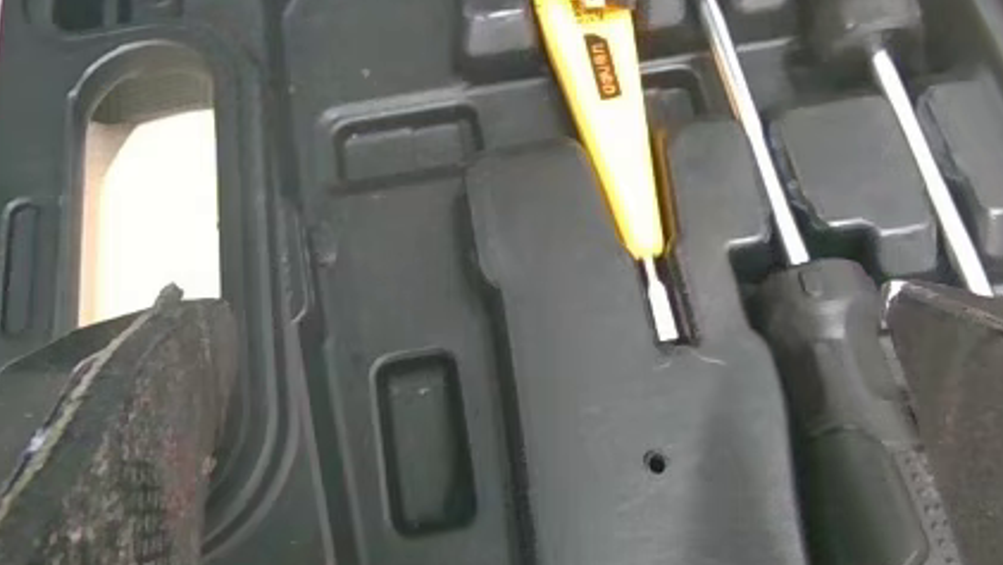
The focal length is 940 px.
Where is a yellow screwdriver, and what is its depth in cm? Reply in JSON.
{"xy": [608, 108], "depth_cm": 16.7}
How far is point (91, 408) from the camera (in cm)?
6.9
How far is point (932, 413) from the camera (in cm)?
9.1
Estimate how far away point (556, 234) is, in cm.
15.8
